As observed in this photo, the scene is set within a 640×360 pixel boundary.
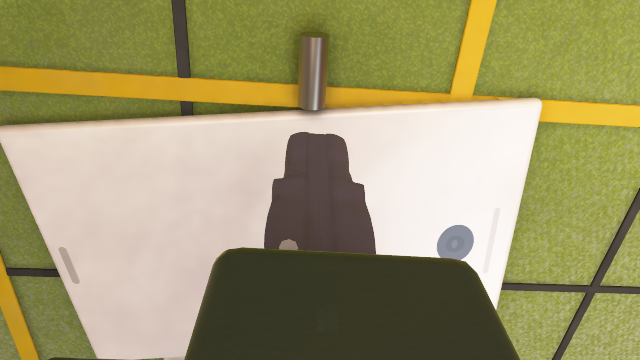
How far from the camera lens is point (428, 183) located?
1.016 feet

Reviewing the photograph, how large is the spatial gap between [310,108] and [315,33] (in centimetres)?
4.5

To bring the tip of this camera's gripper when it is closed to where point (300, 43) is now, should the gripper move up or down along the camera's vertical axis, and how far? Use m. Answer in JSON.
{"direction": "up", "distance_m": 0.070}

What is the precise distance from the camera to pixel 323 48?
25.4cm

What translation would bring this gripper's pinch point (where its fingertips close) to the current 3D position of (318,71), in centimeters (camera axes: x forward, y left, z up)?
(9.1, -0.1, 5.5)

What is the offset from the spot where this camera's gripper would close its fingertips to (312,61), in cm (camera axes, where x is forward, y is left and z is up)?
(8.7, 0.3, 6.0)

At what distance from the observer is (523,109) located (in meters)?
0.284

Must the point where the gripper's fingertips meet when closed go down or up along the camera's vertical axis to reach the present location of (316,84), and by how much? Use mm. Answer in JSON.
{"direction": "up", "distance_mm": 48}

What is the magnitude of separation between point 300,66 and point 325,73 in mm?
16

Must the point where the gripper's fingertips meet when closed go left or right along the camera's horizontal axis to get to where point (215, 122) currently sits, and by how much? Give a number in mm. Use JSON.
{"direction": "left", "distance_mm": 66}

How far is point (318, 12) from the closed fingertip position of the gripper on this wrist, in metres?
0.128

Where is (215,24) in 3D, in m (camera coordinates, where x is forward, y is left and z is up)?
(0.260, 0.063, 0.094)

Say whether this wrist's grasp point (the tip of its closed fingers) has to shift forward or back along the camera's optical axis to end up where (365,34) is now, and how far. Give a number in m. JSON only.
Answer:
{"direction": "forward", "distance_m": 0.098}

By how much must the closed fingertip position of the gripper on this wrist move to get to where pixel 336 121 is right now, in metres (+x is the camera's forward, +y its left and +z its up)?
(0.115, -0.012, 0.028)

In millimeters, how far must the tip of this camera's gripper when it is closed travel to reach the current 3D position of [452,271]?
122

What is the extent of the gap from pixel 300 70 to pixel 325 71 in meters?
0.015

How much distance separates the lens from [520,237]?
350mm

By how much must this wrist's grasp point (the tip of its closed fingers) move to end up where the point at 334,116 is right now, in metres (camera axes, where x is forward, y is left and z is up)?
(0.114, -0.011, 0.031)

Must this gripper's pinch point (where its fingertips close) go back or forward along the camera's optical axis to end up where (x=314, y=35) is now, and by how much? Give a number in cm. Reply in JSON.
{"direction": "forward", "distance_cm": 8.6}

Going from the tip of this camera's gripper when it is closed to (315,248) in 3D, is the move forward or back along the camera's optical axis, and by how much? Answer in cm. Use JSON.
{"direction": "back", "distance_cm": 6.5}
